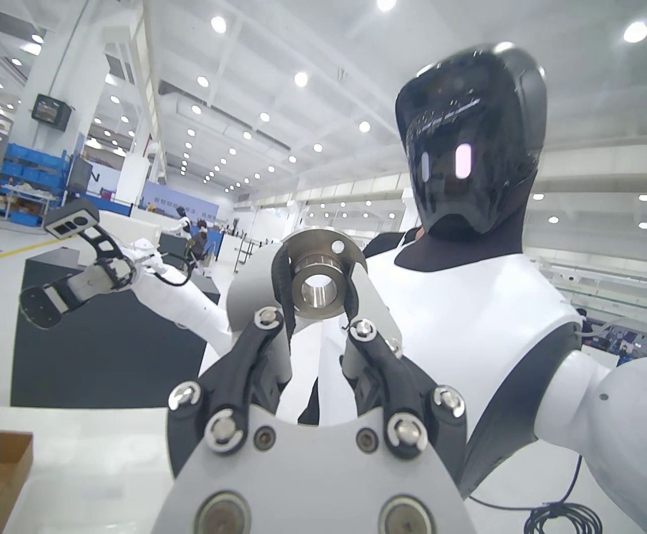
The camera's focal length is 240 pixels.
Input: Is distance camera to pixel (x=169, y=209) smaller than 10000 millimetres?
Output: yes
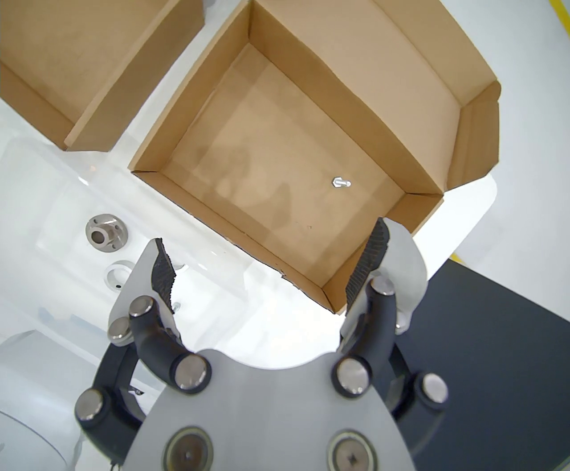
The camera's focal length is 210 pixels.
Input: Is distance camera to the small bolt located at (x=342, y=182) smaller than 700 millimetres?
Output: yes
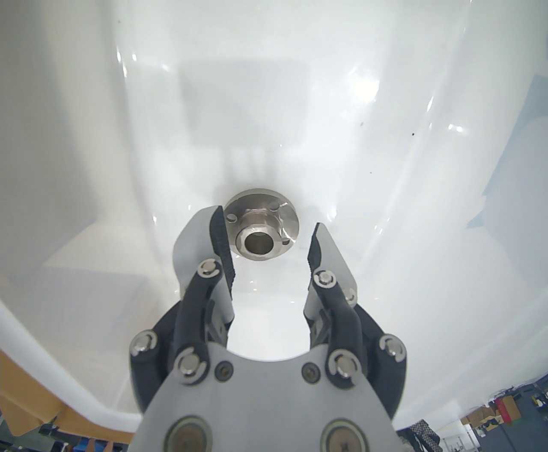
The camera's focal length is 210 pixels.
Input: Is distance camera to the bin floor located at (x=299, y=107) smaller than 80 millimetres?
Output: no
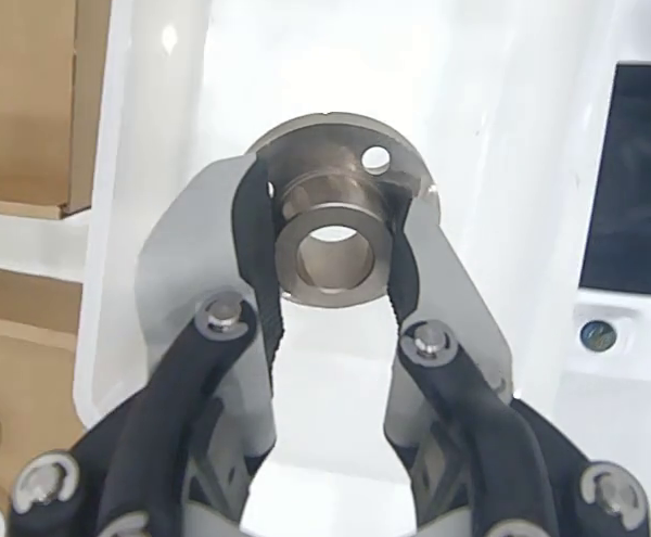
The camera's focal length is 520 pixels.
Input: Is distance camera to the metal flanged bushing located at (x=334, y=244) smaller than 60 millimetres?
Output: no
